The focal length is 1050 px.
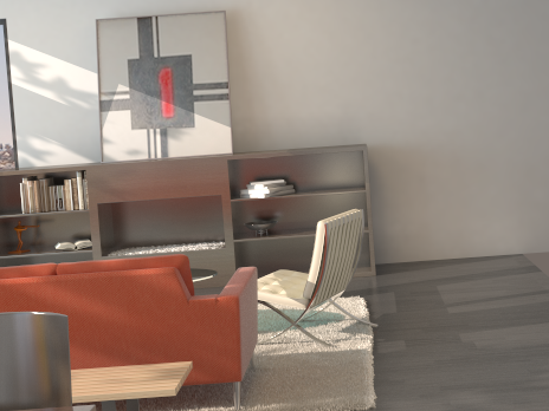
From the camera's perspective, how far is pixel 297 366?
6190mm

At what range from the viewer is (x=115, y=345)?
5.34m

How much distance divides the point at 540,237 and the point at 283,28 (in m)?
3.16

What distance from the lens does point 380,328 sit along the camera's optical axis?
7.16m

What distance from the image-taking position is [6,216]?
31.3ft

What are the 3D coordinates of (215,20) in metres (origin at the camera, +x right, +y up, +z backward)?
(-0.54, 1.72, -9.76)

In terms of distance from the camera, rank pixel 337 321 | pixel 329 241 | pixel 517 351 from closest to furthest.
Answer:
pixel 517 351
pixel 329 241
pixel 337 321

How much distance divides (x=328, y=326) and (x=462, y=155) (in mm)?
3267

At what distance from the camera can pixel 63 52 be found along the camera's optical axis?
1005 cm

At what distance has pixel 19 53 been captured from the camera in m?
10.1

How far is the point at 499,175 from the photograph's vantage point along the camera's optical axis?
32.3 feet

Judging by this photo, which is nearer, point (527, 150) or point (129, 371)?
point (129, 371)

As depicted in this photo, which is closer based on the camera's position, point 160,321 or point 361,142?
point 160,321

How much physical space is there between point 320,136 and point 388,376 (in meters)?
4.34

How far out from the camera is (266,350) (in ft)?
21.7

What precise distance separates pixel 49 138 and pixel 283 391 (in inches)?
205

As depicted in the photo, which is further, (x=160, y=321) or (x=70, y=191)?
(x=70, y=191)

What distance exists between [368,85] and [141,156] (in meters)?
2.21

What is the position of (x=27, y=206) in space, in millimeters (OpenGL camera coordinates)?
(-2178, 2, -9567)

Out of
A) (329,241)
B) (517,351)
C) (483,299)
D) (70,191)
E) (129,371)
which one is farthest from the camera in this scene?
(70,191)

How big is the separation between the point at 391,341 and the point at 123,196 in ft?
11.6

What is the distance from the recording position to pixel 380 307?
7.90 meters

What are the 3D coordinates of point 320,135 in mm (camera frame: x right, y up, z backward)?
(433, 669, -9945)
